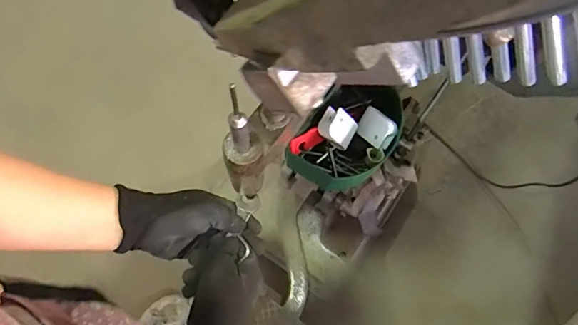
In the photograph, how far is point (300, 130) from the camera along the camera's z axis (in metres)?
0.495

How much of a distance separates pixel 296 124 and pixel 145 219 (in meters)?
0.188

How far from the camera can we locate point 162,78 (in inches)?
79.67

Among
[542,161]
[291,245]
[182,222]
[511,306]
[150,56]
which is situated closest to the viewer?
[182,222]

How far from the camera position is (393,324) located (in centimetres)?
129.0

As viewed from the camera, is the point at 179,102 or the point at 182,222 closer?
the point at 182,222

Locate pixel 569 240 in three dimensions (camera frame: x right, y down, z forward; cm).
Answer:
(103.6, 28.9, 159.5)

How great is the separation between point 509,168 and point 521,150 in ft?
0.391

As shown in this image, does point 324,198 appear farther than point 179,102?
No

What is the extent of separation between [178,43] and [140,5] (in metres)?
0.226

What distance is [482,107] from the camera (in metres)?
1.561

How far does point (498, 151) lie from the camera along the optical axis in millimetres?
1453

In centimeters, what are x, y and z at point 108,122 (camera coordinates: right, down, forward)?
(-84.6, -18.9, 201.7)

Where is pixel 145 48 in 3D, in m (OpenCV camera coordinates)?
(-0.663, -0.531, 1.999)

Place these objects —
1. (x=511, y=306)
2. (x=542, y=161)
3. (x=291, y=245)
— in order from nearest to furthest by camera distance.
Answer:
1. (x=291, y=245)
2. (x=511, y=306)
3. (x=542, y=161)

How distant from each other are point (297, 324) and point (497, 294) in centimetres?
65.9

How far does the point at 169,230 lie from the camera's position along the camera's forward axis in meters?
0.424

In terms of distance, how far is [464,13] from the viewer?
0.079 meters

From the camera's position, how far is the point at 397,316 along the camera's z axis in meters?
1.287

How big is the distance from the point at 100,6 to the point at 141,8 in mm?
191

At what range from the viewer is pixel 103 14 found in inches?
77.00

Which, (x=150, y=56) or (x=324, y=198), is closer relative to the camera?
(x=324, y=198)

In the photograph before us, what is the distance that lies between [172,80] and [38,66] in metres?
0.590
